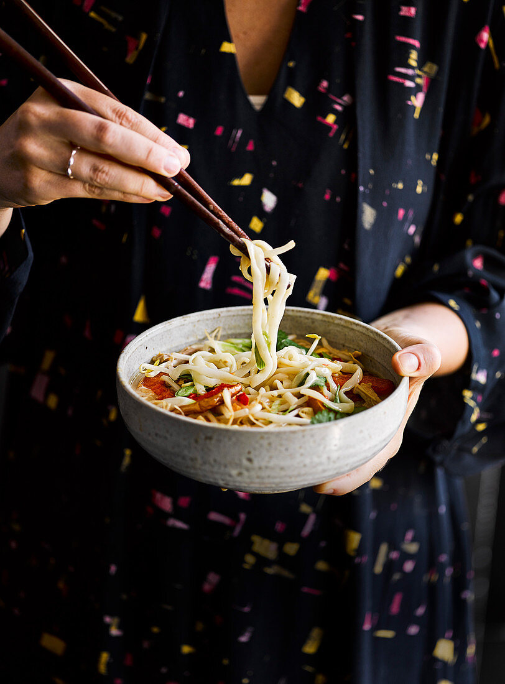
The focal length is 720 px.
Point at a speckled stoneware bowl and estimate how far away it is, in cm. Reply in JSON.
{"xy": [259, 444], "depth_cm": 40.7}
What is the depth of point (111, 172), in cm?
44.5
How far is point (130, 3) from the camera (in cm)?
60.3
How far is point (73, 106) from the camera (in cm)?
43.4
